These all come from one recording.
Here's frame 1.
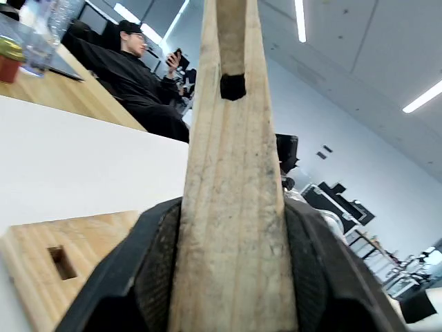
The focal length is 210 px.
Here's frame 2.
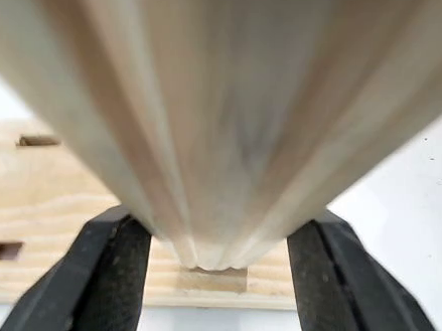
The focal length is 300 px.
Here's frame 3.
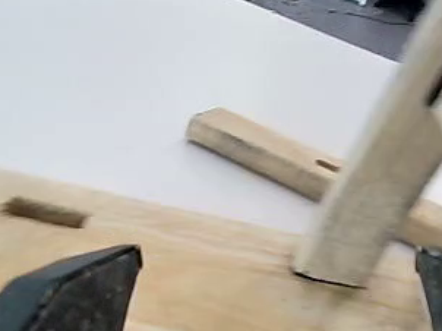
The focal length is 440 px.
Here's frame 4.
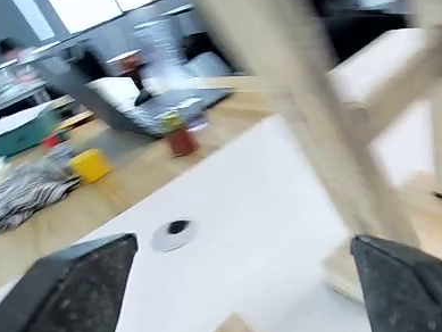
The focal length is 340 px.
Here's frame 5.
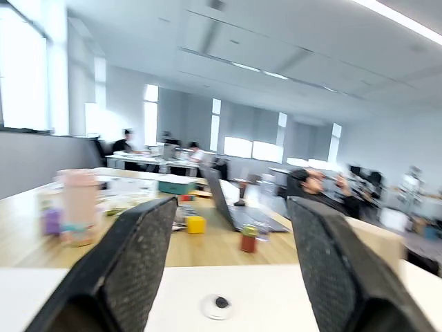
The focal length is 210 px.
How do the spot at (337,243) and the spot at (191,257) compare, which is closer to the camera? Pretty sure it's the spot at (337,243).
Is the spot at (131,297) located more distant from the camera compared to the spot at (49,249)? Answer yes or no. No.
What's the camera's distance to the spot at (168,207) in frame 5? Maybe 91 millimeters.
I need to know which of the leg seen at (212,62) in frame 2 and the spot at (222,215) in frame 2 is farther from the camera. The spot at (222,215) in frame 2 is the farther one.
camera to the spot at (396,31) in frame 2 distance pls It's about 37 millimeters away.
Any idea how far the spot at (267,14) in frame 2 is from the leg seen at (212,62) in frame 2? Looks like 9 millimeters.
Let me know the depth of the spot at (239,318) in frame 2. Approximately 155 millimeters.
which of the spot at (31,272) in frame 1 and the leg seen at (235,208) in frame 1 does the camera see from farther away The more distant is the spot at (31,272) in frame 1.
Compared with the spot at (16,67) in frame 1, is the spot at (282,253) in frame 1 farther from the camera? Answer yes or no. No.
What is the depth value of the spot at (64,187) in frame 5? 461 millimeters, roughly.
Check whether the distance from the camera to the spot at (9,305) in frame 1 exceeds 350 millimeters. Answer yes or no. No.
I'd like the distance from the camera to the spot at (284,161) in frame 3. It's about 293 millimeters away.
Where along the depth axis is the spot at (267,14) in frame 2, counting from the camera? I'd estimate 36 millimeters.
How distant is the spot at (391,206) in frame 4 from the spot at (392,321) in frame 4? They're about 107 millimeters apart.
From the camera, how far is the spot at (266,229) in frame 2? Close to 75 millimeters.
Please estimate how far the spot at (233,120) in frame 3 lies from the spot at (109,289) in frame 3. That's roughly 240 millimeters.
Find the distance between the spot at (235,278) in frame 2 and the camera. Roughly 159 millimeters.
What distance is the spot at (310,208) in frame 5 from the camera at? Approximately 77 millimeters.
